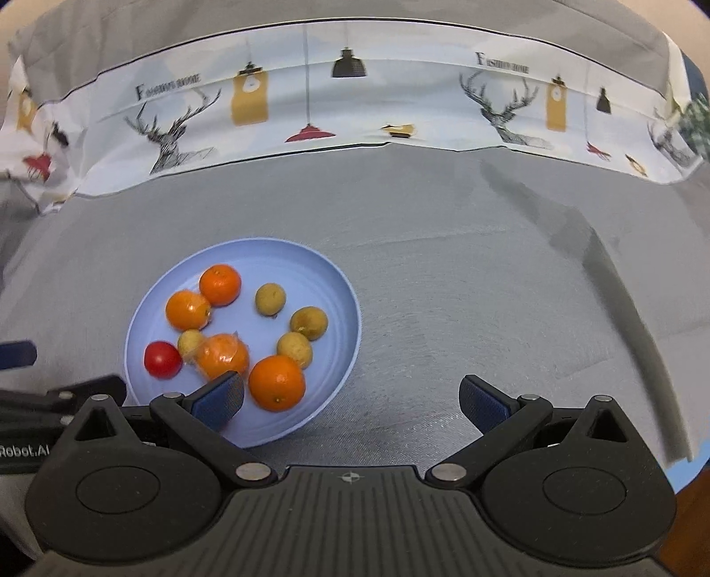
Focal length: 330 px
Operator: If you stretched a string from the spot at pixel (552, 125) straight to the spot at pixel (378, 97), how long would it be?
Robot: Approx. 15 inches
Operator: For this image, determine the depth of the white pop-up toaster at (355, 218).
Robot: Not in this picture
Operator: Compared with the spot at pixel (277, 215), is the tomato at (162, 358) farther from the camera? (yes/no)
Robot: No
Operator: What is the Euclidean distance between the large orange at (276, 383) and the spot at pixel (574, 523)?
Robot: Approx. 8 inches
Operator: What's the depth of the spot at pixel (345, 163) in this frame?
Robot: Approx. 17 inches
